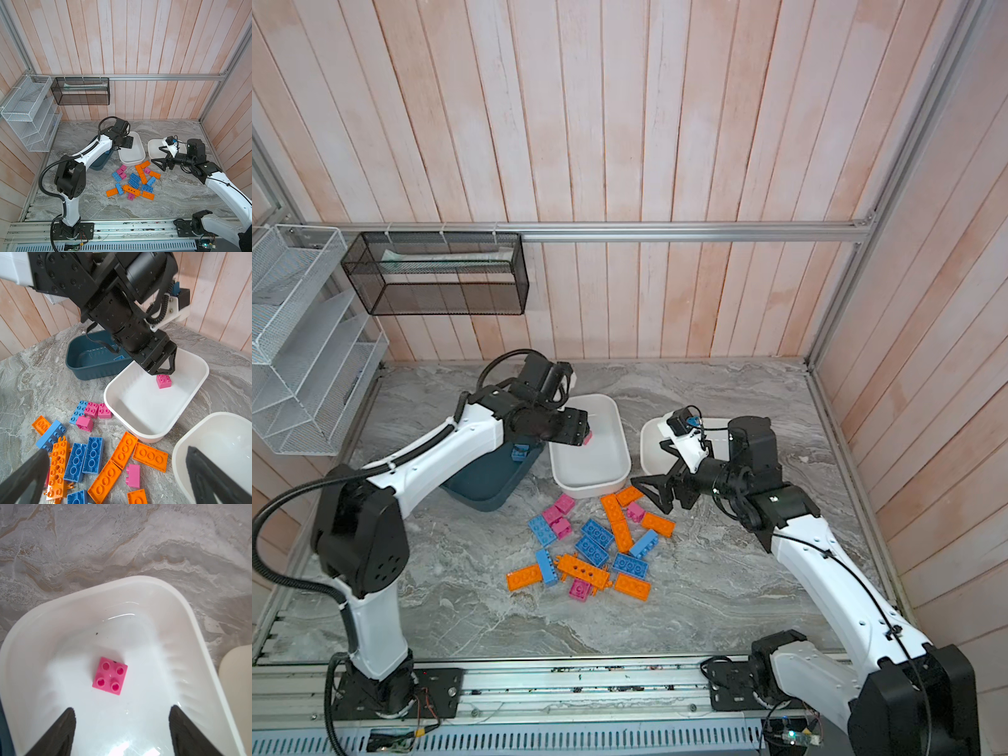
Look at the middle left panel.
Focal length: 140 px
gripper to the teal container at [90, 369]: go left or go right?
left
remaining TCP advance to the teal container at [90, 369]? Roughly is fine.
31cm
